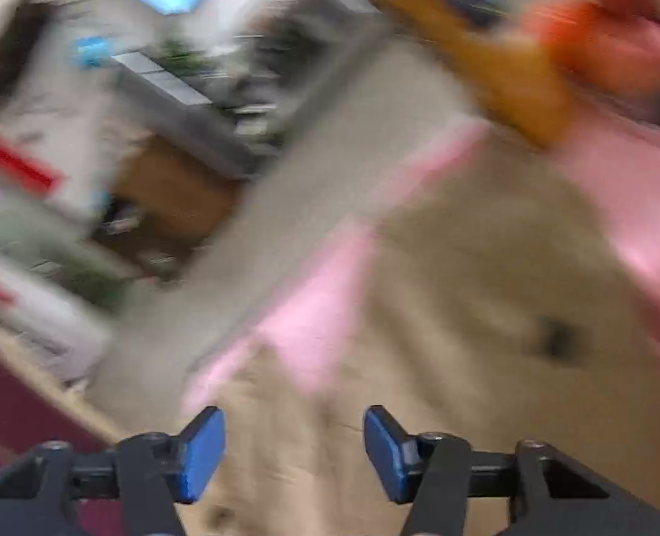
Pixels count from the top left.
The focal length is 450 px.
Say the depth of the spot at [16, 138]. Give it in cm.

197.5 cm

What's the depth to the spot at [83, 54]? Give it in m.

1.829 m

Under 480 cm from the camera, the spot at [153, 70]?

Yes

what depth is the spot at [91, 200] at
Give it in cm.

222.4 cm

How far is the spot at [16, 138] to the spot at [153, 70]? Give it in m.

0.875 m

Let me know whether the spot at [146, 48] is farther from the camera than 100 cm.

Yes

